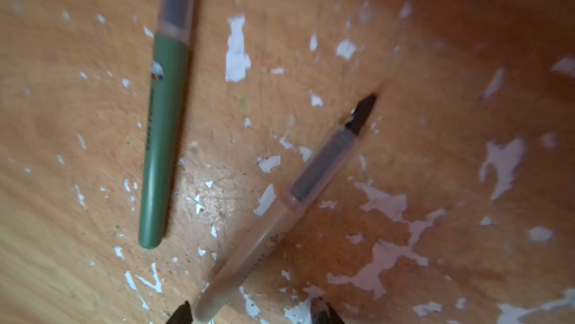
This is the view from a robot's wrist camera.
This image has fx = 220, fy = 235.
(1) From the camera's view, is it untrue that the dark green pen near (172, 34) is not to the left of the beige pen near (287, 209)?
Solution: yes
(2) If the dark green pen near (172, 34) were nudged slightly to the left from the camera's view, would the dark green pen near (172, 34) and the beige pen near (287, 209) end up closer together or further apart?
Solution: further apart
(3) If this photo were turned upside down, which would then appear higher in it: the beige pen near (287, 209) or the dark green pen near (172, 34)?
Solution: the beige pen
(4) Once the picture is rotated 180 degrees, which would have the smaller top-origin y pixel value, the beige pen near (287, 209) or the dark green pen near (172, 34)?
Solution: the beige pen
